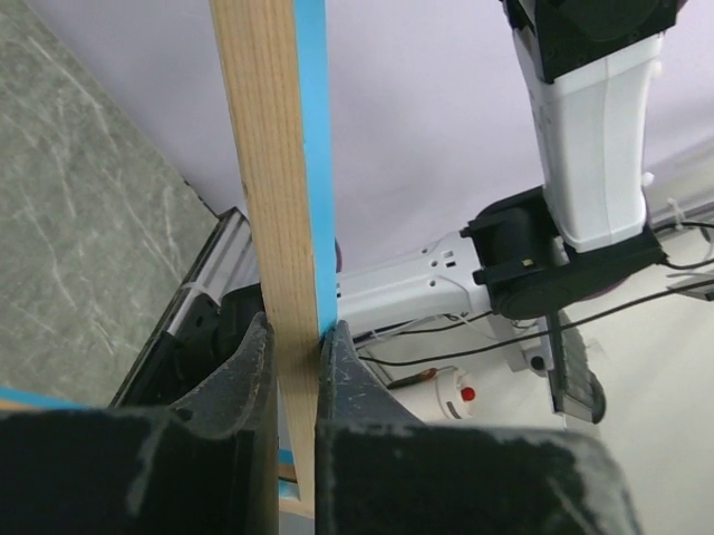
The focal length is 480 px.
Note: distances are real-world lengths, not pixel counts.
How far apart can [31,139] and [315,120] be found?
50.9 centimetres

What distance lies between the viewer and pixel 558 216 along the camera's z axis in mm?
361

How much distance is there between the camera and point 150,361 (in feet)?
1.609

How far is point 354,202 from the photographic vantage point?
72.7 centimetres

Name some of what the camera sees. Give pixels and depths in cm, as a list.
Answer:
- wood-and-blue bar (286, 166): 9.9 cm

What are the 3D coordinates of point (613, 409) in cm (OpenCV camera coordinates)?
(54.8, 30.5, 105.9)

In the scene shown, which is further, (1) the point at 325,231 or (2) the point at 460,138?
(2) the point at 460,138

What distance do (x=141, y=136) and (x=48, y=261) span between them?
0.252 m

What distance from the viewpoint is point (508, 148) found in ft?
2.182

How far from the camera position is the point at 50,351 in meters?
0.406

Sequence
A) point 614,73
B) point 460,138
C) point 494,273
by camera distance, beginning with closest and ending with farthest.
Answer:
point 614,73 → point 494,273 → point 460,138

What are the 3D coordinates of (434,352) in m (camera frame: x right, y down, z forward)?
(0.136, 0.151, 0.862)

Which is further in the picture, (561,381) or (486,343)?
(486,343)

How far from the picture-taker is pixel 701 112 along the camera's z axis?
661 mm

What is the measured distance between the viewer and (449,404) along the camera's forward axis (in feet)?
2.724

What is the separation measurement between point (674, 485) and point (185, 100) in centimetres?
124.7

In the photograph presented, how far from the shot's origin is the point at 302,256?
0.367ft

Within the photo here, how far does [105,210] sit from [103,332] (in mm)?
147
